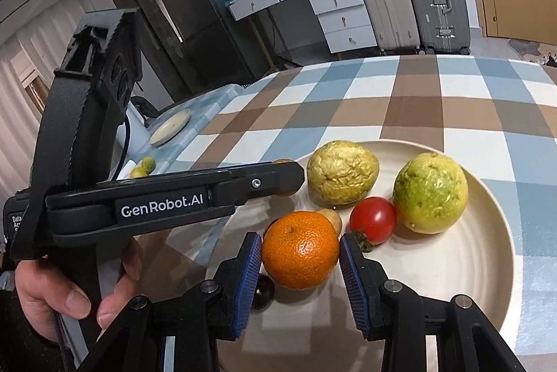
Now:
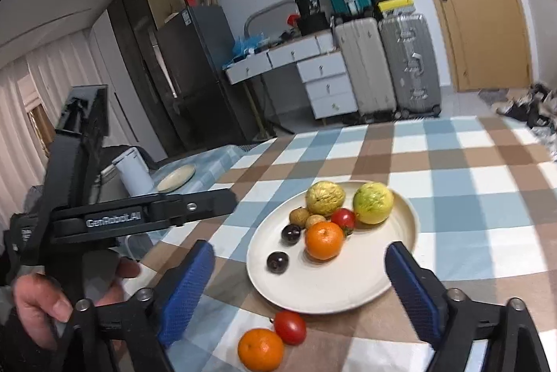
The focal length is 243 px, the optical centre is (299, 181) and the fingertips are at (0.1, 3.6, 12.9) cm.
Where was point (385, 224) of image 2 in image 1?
[447, 233]
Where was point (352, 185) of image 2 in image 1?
[389, 146]
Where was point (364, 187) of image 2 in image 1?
[421, 165]
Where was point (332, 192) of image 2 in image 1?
[355, 166]
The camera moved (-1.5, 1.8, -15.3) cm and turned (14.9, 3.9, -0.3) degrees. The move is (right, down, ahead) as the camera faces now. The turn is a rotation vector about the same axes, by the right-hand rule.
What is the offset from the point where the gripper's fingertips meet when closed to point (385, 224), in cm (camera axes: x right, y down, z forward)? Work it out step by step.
Match in image 1: (447, 233)
Lens distortion: noticeable, but triangulation still works here
Corrected for the turn = (447, 233) rotated by (-14.9, -3.9, 0.3) degrees = (437, 302)
Parallax in y = 302 - 224 = 78 px
Pixels from centre = 302 - 181 = 121 px
Depth = (focal length * move down - pixels from centre * move ahead) / parallax = (243 * 1.8 - 121 * (-15.3)) / 78 = (437.4 - (-1851.3)) / 78 = 2288.7 / 78 = 29.3 cm
Right of the camera ≈ 11.0 cm
Down from the camera ≈ 5.6 cm
From the fingertips = (right, down, depth) - fingertips = (11.0, 5.6, 29.3) - (0.1, 3.6, 12.9) = (10.9, 2.0, 16.4) cm
Is that point where the fingertips would close? no
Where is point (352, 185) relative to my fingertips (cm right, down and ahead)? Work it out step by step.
Match in image 1: (389, 146)
Lens distortion: small
Corrected for the turn = (389, 146) rotated by (-14.9, -3.9, 0.3) degrees = (370, 210)
Parallax in y = 210 - 185 = 25 px
Pixels from centre = 210 - 181 = 29 px
Depth = (focal length * move down - pixels from centre * move ahead) / parallax = (243 * 1.8 - 29 * (-15.3)) / 25 = (437.4 - (-443.7)) / 25 = 881.1 / 25 = 35.2 cm
Right of the camera = (x - centre x) * depth / focal length = (352 - 299) * 35.2 / 243 = 7.7 cm
Down from the camera = (y - centre y) * depth / focal length = (185 - 181) * 35.2 / 243 = 0.6 cm
From the fingertips = (right, down, depth) - fingertips = (7.7, 0.6, 35.2) - (0.1, 3.6, 12.9) = (7.6, -3.0, 22.3) cm
Is that point where the fingertips would close? no
